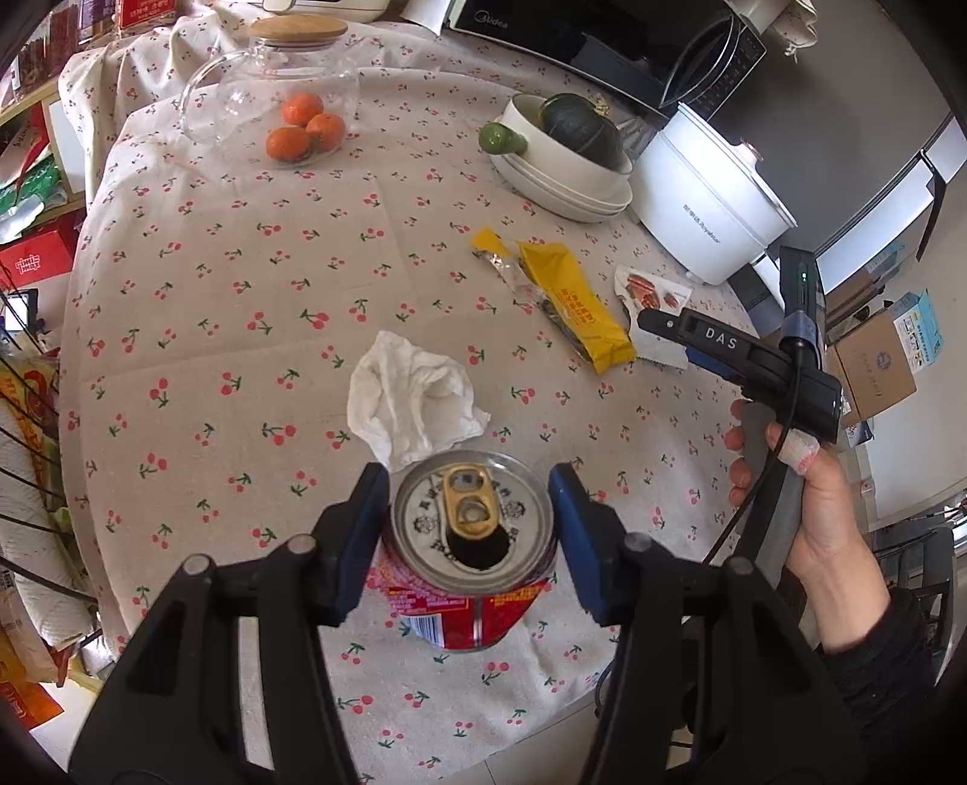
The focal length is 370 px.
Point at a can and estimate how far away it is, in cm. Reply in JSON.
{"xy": [468, 549], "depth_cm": 9.8}
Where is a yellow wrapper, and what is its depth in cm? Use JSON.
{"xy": [552, 265], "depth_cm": 29.7}
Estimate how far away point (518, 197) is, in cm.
33.6
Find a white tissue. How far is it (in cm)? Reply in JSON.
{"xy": [411, 407], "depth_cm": 19.7}
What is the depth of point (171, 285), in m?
0.179
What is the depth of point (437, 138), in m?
0.346
